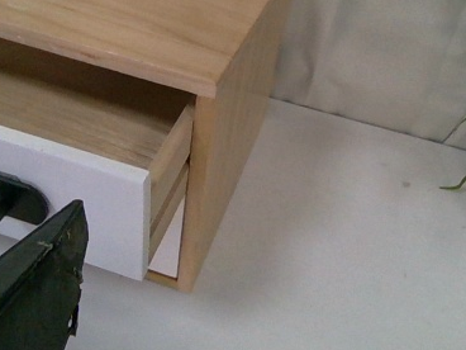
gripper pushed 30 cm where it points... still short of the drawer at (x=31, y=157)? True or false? false
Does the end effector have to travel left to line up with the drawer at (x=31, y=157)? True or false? true
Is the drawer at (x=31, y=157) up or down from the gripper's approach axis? down
